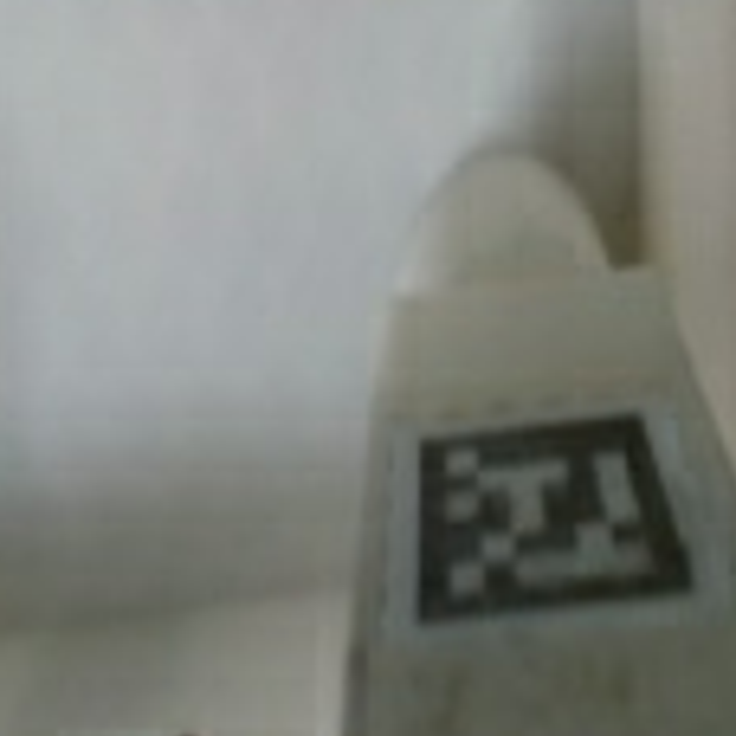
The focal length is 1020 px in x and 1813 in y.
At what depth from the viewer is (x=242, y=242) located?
0.143 m

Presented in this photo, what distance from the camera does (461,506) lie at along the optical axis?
0.087 metres

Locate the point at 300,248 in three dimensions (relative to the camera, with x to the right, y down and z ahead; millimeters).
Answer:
(-9, -9, 142)

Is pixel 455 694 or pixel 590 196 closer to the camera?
pixel 455 694

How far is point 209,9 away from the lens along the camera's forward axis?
13.7cm

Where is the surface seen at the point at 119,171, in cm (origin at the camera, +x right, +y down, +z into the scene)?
(-3.3, -1.5, 14.2)

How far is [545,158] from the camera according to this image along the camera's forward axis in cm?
13.8

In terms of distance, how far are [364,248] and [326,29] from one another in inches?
0.70

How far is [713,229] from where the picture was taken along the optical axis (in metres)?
0.113

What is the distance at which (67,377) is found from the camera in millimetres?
148

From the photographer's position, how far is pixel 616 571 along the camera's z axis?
0.256ft

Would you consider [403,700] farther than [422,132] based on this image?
No

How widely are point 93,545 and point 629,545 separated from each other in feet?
0.308

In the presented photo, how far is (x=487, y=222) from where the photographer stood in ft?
0.447

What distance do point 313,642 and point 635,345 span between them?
67 millimetres

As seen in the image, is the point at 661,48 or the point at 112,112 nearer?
the point at 661,48

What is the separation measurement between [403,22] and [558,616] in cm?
7.1

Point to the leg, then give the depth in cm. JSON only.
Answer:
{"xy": [558, 532], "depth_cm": 8.2}
